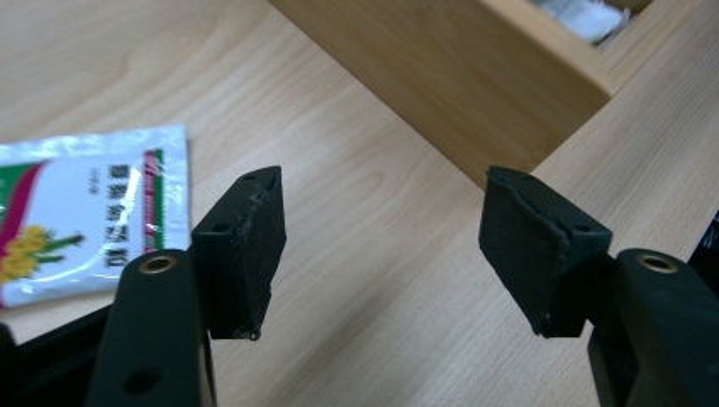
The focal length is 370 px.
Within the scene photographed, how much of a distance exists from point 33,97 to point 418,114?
0.174 meters

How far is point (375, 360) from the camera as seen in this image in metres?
0.137

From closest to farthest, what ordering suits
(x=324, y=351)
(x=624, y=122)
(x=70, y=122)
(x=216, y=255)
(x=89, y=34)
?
(x=216, y=255) → (x=324, y=351) → (x=70, y=122) → (x=89, y=34) → (x=624, y=122)

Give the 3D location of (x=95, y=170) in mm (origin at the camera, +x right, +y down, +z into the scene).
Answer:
(-109, -14, 151)

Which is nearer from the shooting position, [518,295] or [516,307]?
[518,295]

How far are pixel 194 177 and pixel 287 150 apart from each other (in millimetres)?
42

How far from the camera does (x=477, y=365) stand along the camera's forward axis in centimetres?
14.1

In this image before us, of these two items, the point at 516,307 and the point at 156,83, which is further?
the point at 156,83

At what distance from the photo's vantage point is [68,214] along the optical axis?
0.463 ft

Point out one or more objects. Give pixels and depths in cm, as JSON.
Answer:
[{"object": "tea sachet", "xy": [80, 211], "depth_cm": 14.2}]

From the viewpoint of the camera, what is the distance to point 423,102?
0.165 metres

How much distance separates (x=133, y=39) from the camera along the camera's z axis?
0.604 ft

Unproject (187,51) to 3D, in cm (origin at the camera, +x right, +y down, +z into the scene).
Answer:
(-8.7, -7.7, 18.5)

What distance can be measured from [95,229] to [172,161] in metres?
0.038

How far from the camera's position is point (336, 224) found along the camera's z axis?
0.515 feet

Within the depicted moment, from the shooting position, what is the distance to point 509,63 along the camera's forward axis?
0.403 ft

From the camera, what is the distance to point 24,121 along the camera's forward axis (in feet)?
0.522

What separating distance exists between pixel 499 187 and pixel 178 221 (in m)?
0.122
